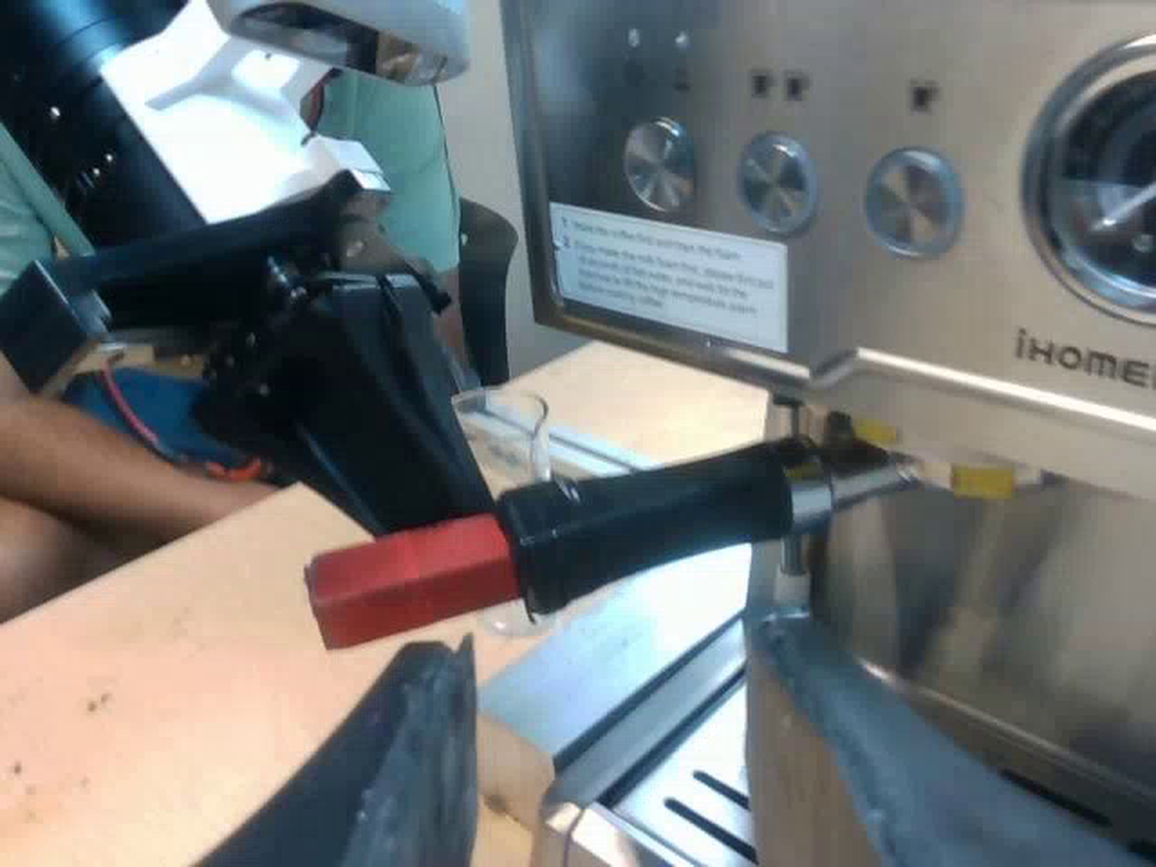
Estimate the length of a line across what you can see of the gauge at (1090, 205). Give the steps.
Real size: about 4.0 cm
Opposite edges: (1090, 64), (1090, 300)
Size in the image = 300 - 64 = 236 px
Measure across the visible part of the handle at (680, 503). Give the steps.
Real size: about 7.4 cm
Opposite edges: (516, 556), (786, 470)
Size in the image = sqrt((786 - 516)^2 + (556 - 470)^2) = 283 px
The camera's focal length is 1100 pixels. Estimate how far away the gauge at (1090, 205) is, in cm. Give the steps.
Distance from the camera = focal length * real size / size in the image = 1100 * 4.0 / 236 = 18.6 cm
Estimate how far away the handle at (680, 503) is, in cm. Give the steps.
Distance from the camera = focal length * real size / size in the image = 1100 * 7.4 / 283 = 28.8 cm
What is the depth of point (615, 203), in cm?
26.0
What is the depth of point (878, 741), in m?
0.099
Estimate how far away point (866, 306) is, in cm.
22.7
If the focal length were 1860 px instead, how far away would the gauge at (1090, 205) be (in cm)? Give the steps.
Distance from the camera = focal length * real size / size in the image = 1860 * 4.0 / 236 = 31.5 cm
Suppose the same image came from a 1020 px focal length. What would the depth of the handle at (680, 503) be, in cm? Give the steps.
Distance from the camera = focal length * real size / size in the image = 1020 * 7.4 / 283 = 26.7 cm
